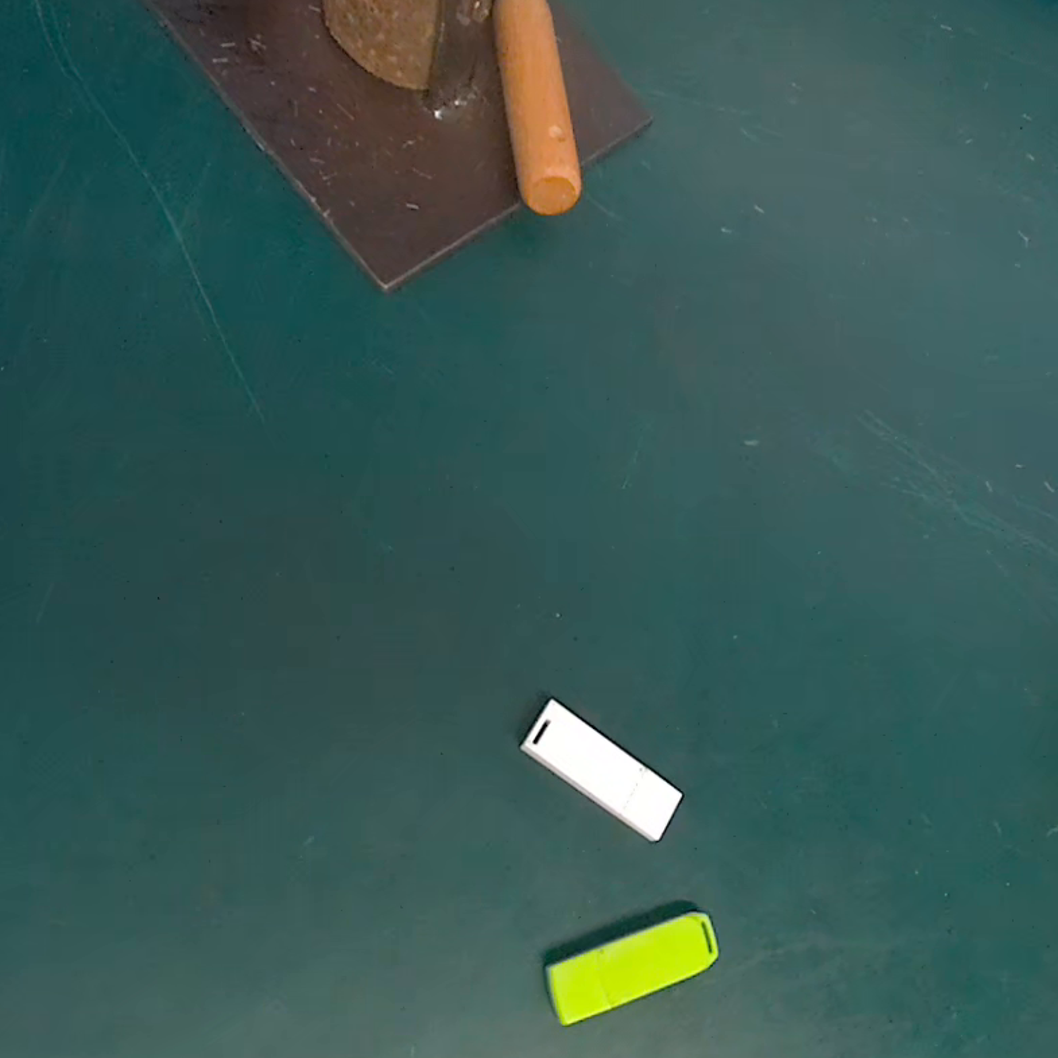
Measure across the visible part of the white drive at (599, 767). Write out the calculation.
Physical size ≈ 5.6 cm
Opposite edges: (534, 721), (670, 819)
Size in pixels = √((670 − 534)² + (819 − 721)²) = 168 px
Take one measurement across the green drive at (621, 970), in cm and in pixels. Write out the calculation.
Physical size ≈ 5.7 cm
Opposite edges: (551, 997), (715, 936)
Size in pixels = √((715 − 551)² + (997 − 936)²) = 175 px
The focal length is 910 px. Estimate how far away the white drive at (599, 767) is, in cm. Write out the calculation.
Depth = focal length × physical size / size in pixels = 910 × 5.6 / 168 = 30.3 cm
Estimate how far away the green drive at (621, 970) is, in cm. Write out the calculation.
Depth = focal length × physical size / size in pixels = 910 × 5.7 / 175 = 29.6 cm
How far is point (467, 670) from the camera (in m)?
0.298
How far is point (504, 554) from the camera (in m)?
0.310
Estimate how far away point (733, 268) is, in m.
0.367
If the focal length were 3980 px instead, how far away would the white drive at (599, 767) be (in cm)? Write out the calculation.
Depth = focal length × physical size / size in pixels = 3980 × 5.6 / 168 = 132.7 cm
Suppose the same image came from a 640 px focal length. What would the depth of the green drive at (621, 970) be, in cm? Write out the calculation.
Depth = focal length × physical size / size in pixels = 640 × 5.7 / 175 = 20.8 cm
